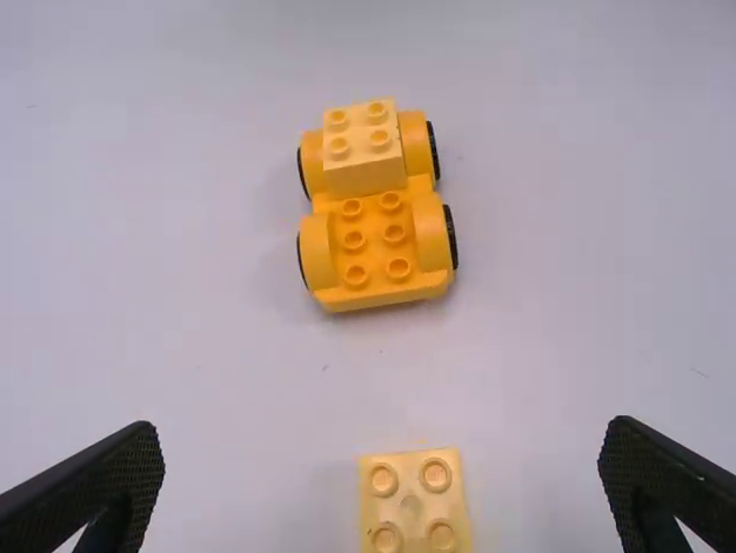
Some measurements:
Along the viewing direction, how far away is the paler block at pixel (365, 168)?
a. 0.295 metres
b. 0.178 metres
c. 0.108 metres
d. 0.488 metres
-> b.
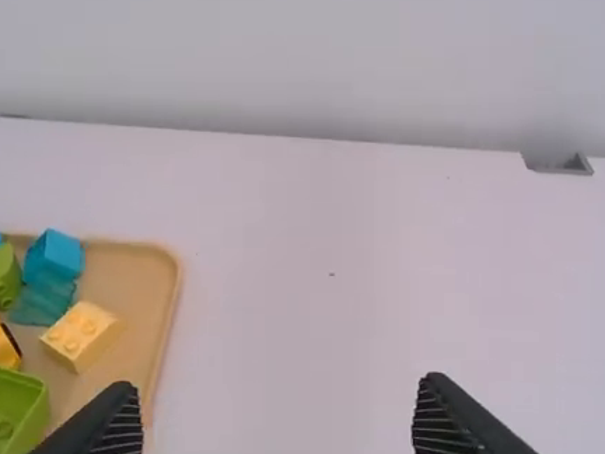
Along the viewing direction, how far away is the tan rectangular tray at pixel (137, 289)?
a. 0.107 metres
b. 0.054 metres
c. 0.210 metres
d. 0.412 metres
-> d.
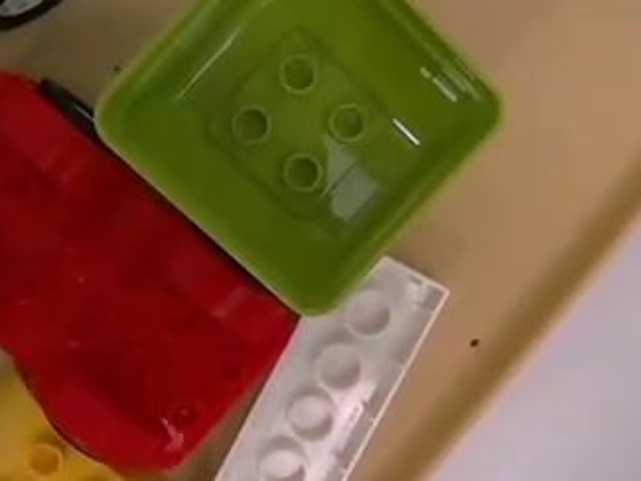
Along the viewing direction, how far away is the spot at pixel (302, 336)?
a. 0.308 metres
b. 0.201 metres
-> b.
